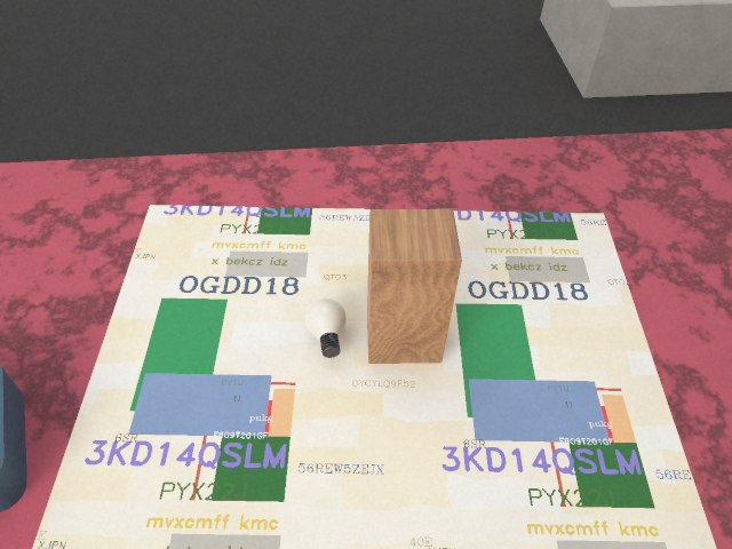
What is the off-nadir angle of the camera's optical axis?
about 41°
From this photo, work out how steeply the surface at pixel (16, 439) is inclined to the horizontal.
about 90°
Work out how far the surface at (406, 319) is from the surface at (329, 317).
about 0.06 m
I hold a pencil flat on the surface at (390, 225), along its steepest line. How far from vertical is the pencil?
about 90°
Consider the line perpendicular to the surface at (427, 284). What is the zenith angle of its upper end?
about 90°
